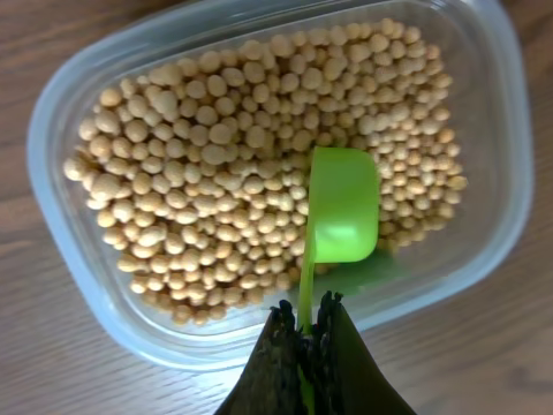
1. Which is farther out, the spot at pixel (301, 334) or the spot at pixel (425, 30)?
the spot at pixel (425, 30)
2. camera to the spot at pixel (156, 259) distance pls
In millimetres, please. A rough figure will do.
~136 millimetres
3. How far is the spot at pixel (373, 111) from where the picture was taken in millimetres? A rough figure will do.
~146 millimetres
4. Looking at this photo, what's the depth of the spot at pixel (270, 277) in millimetres? A rough figure will do.
~150 millimetres
5. Depth reading at the spot at pixel (349, 57) in millimetres? A rough figure will do.
~137 millimetres
